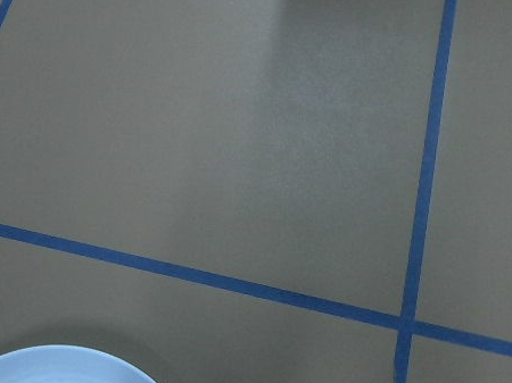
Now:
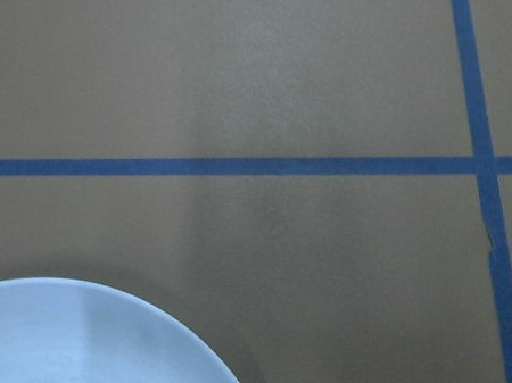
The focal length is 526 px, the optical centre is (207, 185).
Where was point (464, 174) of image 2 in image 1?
[389, 328]
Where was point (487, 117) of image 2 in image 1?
[417, 289]
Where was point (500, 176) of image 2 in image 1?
[413, 335]
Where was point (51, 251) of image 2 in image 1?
[96, 321]
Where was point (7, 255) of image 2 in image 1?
[66, 317]
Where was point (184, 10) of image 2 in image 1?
[220, 153]
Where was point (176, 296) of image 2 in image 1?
[175, 372]
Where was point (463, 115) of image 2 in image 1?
[401, 283]
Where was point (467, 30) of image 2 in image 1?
[421, 216]
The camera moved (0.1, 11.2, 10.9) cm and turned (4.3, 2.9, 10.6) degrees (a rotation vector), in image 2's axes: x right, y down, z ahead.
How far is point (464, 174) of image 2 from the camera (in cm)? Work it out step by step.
Same point in image 1: (389, 328)
Lens distortion: small
With the camera's turn undone = (389, 328) rotated by (-4.3, -2.9, -10.6) degrees = (390, 334)
Shift in y = 334 - 174 = 160 px
Pixels from centre = 334 - 185 = 149 px
Depth = (focal length × move down - pixels from centre × move ahead) / shift = (526 × 11.2 - 149 × 10.9) / 160 = (5891.2 - 1624.1) / 160 = 4267.1 / 160 = 26.7 cm
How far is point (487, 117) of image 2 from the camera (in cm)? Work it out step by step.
Same point in image 1: (417, 289)
Lens distortion: small
With the camera's turn undone = (417, 289) rotated by (-4.3, -2.9, -10.6) degrees = (409, 290)
Shift in y = 290 - 117 = 173 px
Pixels from centre = 290 - 185 = 105 px
Depth = (focal length × move down - pixels from centre × move ahead) / shift = (526 × 11.2 - 105 × 10.9) / 173 = (5891.2 - 1144.5) / 173 = 4746.7 / 173 = 27.4 cm
